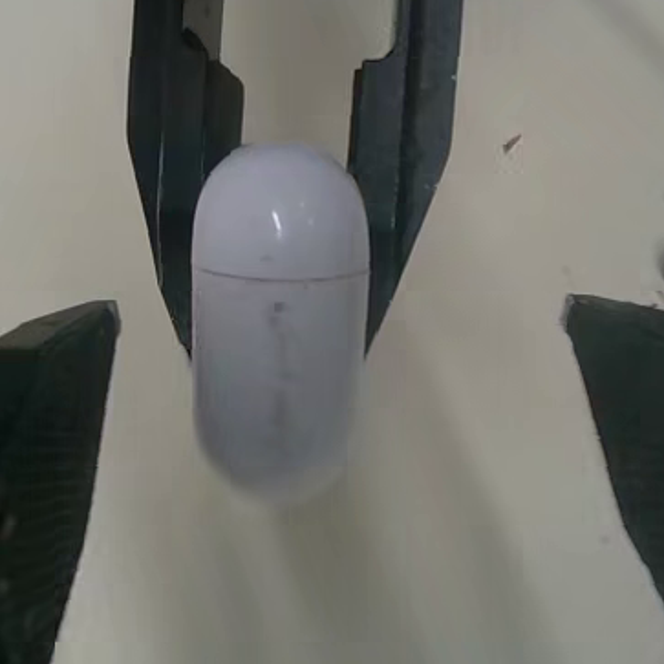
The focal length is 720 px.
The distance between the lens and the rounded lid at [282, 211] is 3 inches.
